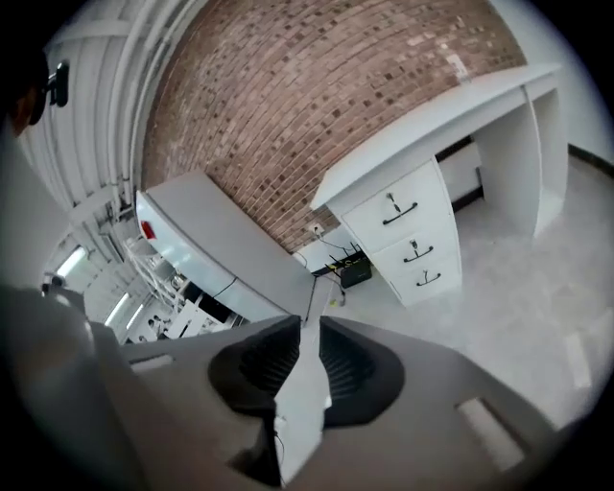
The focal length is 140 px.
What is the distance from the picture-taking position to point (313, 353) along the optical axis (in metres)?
0.893

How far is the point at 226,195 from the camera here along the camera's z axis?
119.5 cm

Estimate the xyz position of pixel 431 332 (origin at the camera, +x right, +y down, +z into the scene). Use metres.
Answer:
(0.582, 0.412, 0.500)

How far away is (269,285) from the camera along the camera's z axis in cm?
104.7

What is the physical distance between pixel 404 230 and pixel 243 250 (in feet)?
3.256

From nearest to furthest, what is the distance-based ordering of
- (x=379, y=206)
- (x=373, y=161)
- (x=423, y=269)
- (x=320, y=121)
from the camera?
1. (x=373, y=161)
2. (x=379, y=206)
3. (x=423, y=269)
4. (x=320, y=121)

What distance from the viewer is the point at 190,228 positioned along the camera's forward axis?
774mm

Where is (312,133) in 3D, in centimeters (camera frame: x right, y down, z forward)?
(2.7, -69.5, 77.4)

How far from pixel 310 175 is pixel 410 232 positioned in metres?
0.759

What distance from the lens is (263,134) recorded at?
826mm

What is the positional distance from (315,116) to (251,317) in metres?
1.623

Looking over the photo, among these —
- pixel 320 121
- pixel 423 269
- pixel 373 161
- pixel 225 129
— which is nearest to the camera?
pixel 373 161

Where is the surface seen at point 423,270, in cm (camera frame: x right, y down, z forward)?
(48.6, 10.8, 51.2)

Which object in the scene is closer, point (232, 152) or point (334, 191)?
point (334, 191)

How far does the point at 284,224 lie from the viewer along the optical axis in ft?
4.152

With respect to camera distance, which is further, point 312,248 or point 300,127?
point 312,248

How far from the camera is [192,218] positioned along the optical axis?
0.809 metres

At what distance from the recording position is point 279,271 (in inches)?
46.79

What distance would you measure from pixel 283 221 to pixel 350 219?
0.883m

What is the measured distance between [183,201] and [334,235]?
1159mm

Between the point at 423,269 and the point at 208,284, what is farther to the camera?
the point at 208,284

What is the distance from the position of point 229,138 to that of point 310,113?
62.8 centimetres

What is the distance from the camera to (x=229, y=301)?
1.083 meters
